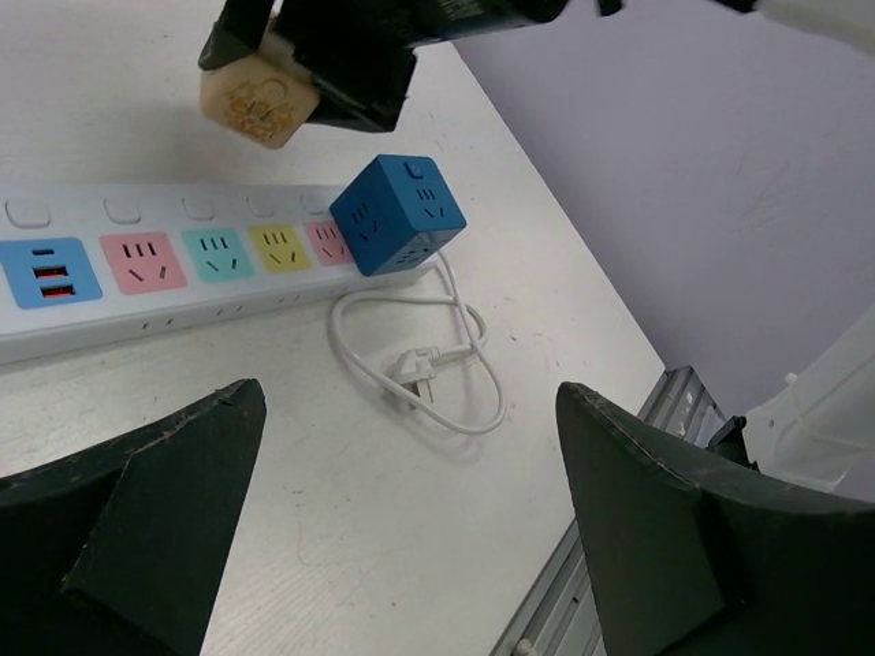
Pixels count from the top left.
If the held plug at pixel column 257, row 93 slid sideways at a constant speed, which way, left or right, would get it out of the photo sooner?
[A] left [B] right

[A] left

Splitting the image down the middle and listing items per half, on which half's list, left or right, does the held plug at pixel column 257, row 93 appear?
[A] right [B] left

[B] left

